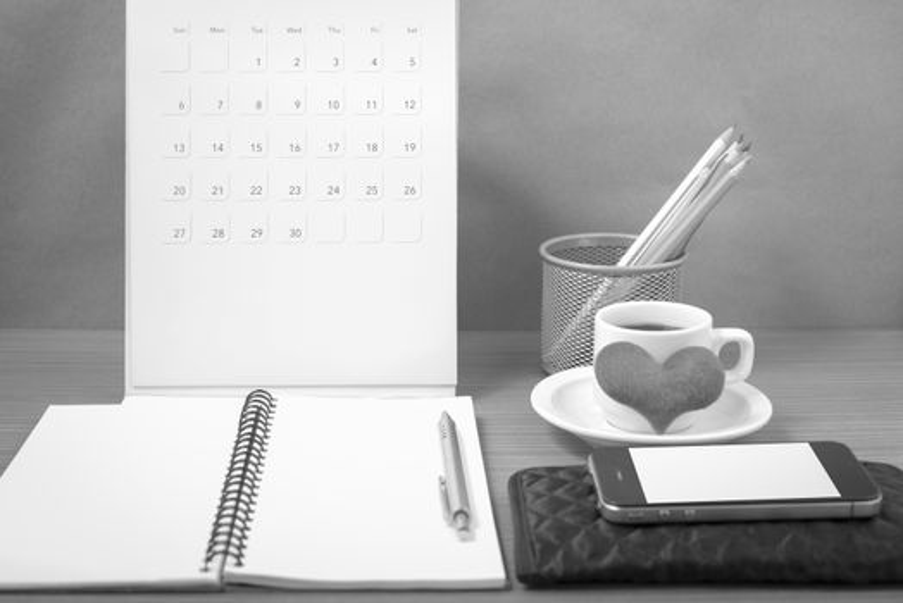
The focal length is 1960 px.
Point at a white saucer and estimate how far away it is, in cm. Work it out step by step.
Pixel: (598, 431)
Edge pixels: (533, 405), (767, 421)
Apparent size = sqrt((767 - 533)**2 + (421 - 405)**2) = 235 px
Physical size ~ 11.9 cm
Depth = focal length * physical size / apparent size = 1960 * 11.9 / 235 = 99.3 cm
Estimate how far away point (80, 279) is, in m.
1.160
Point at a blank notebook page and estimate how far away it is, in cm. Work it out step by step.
Pixel: (367, 500)
Edge pixels: (261, 493), (488, 507)
Apparent size = sqrt((488 - 261)**2 + (507 - 493)**2) = 227 px
Physical size ~ 10.4 cm
Depth = focal length * physical size / apparent size = 1960 * 10.4 / 227 = 89.8 cm
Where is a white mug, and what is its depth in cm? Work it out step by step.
Pixel: (662, 347)
Edge pixels: (593, 359), (748, 333)
Apparent size = sqrt((748 - 593)**2 + (359 - 333)**2) = 157 px
Physical size ~ 7.9 cm
Depth = focal length * physical size / apparent size = 1960 * 7.9 / 157 = 98.6 cm
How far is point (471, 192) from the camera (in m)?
1.150
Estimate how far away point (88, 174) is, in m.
1.143
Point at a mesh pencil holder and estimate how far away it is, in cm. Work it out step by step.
Pixel: (591, 290)
Edge pixels: (541, 335), (681, 255)
Apparent size = sqrt((681 - 541)**2 + (335 - 255)**2) = 161 px
Physical size ~ 8.6 cm
Depth = focal length * physical size / apparent size = 1960 * 8.6 / 161 = 104.7 cm
